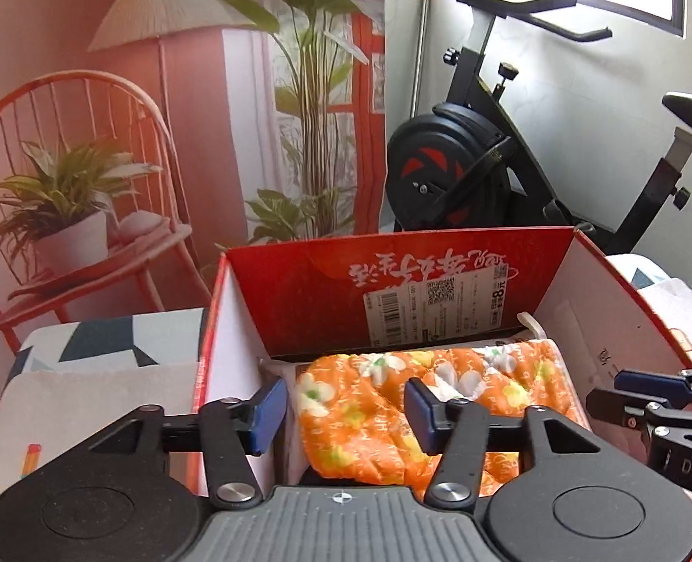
Q: Point [117, 120] — depth? Answer in metres.
A: About 0.456 m
Q: Point [226, 69] or point [444, 397], which one's closer?
A: Point [444, 397]
Q: How far from the camera would you say point [211, 184] is? Answer in metres.
A: About 0.631 m
Q: Of the two, point [74, 390] and point [391, 435], which one is farther back?
A: Point [74, 390]
Q: Quick one: depth of point [480, 46]? Answer in metres.
A: About 0.772 m
